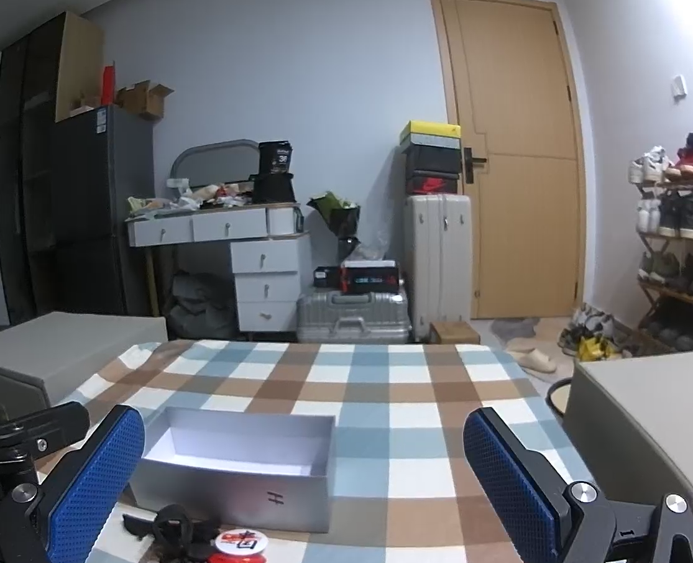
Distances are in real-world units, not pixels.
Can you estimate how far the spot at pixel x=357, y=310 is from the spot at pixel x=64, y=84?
Around 2.34 meters

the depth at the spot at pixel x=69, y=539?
Around 0.05 meters

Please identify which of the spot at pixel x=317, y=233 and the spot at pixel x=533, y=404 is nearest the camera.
The spot at pixel x=533, y=404

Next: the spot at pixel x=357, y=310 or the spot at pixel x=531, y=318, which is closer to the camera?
The spot at pixel x=357, y=310

